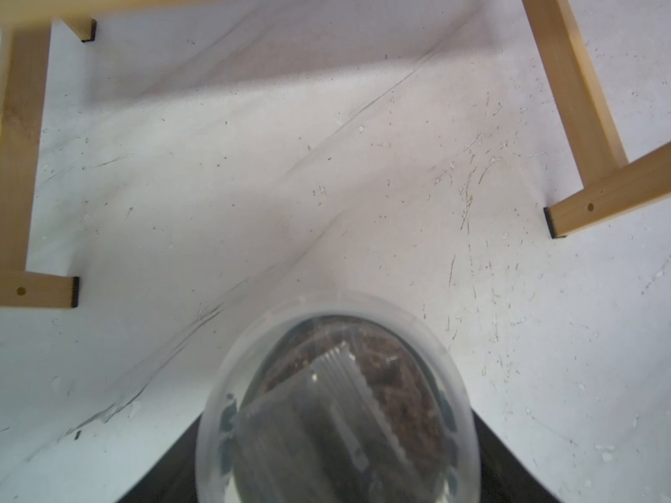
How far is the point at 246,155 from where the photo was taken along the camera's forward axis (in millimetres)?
213

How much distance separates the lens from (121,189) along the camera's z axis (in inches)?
8.36

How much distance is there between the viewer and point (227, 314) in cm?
19.0

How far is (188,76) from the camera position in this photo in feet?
0.755

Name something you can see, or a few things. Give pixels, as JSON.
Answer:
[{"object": "seed container", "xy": [336, 413]}]

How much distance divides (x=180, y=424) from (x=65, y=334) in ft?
0.324

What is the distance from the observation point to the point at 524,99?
213 millimetres

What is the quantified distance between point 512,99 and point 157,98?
0.279 metres

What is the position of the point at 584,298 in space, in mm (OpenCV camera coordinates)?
(163, 29, 182)

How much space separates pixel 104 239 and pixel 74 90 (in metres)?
0.128

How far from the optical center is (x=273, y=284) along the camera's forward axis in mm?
193

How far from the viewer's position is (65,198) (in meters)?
0.213

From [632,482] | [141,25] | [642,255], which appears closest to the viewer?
[632,482]

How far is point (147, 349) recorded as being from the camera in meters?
0.188

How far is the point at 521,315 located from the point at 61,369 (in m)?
0.302

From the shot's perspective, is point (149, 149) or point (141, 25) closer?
point (149, 149)

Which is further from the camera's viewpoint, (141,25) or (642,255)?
(141,25)

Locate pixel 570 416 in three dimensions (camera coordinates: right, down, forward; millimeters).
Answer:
(142, 93, 169)
